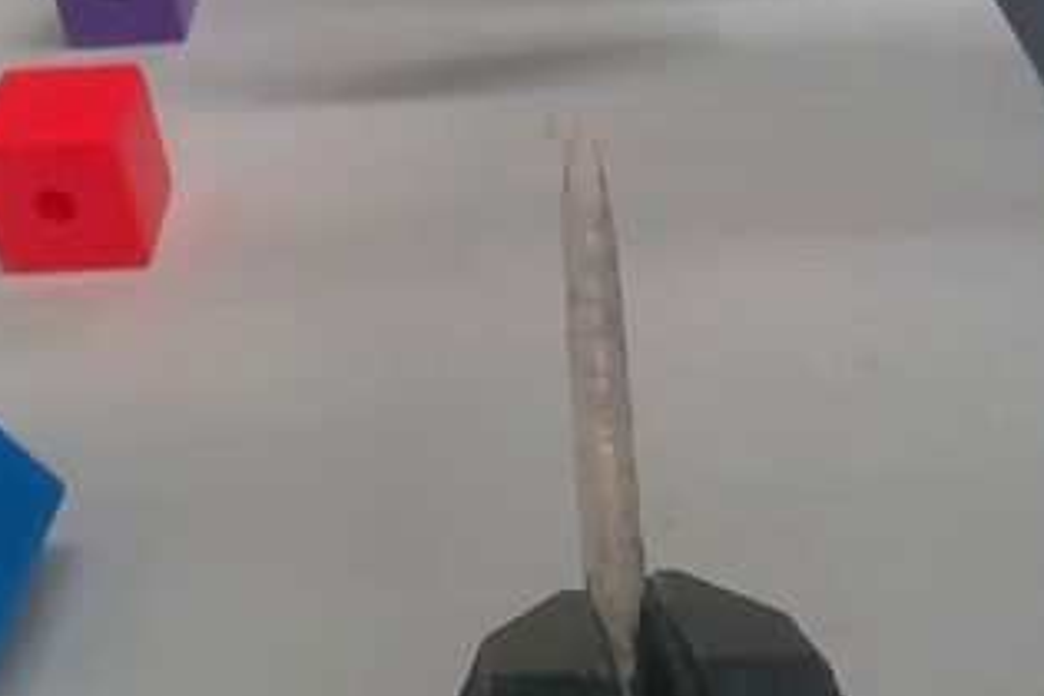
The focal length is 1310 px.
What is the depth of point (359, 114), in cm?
28.6
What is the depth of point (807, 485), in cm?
20.1
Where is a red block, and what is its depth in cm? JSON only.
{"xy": [61, 154], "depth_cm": 23.2}
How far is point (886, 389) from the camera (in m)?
0.215
